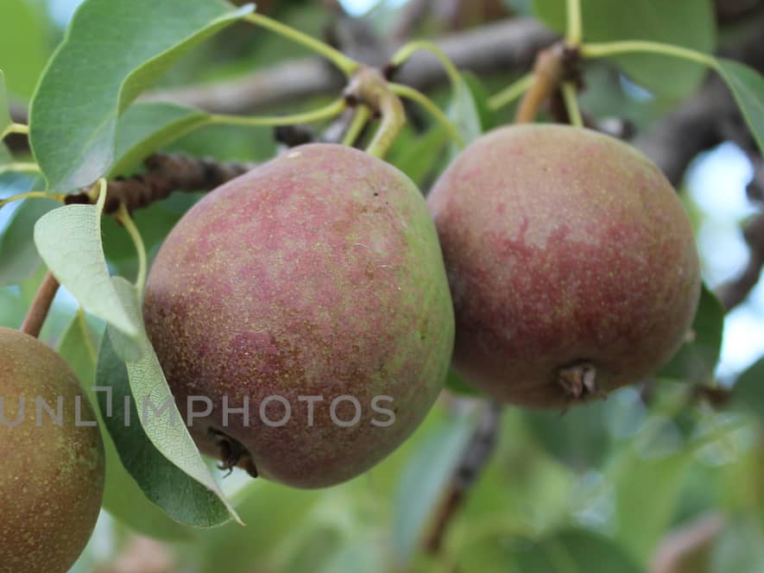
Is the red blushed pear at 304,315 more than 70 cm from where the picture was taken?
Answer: no
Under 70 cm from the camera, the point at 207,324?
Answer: yes
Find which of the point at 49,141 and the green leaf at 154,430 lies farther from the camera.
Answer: point at 49,141
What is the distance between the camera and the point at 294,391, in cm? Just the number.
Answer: 33.4
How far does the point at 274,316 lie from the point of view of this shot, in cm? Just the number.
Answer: 33.2
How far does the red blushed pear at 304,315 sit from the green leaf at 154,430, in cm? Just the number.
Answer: 4.3
